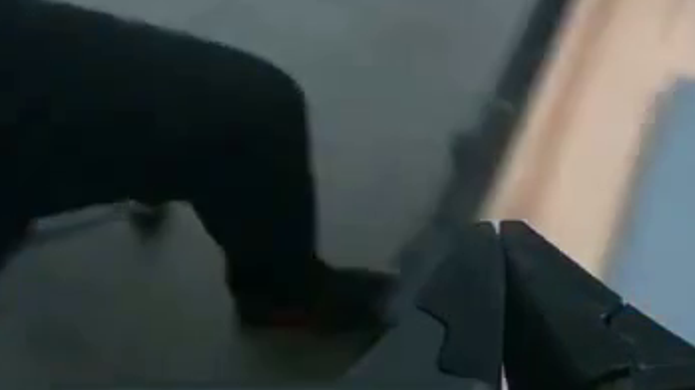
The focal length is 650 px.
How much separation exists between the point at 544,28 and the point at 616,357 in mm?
318

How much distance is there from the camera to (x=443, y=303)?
7.5 centimetres

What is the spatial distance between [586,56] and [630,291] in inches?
5.38

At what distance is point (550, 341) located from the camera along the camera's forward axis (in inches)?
2.77

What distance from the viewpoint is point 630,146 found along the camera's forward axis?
0.321m

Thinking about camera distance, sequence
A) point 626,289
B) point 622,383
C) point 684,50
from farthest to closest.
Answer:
point 684,50 → point 626,289 → point 622,383

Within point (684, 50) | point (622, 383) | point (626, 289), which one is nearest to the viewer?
point (622, 383)

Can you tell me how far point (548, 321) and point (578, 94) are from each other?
28.7 centimetres

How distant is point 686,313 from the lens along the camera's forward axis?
27.9cm

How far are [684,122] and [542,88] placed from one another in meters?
0.076

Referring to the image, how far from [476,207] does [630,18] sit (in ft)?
0.537

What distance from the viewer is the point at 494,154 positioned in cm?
31.4

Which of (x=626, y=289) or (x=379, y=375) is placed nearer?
(x=379, y=375)

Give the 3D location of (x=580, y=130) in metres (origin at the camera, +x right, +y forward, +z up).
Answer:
(0.121, 0.322, 0.033)

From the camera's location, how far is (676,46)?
1.167 feet

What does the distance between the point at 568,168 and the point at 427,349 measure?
0.268 metres

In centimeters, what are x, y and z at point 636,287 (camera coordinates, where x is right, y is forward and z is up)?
(13.0, 28.0, -4.2)

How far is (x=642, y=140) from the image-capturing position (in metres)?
0.320

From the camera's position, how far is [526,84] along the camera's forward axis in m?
0.329

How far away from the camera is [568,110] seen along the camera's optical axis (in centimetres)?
32.6

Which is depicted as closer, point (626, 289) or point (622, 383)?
point (622, 383)

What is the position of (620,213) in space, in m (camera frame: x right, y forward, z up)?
(0.132, 0.300, -0.010)
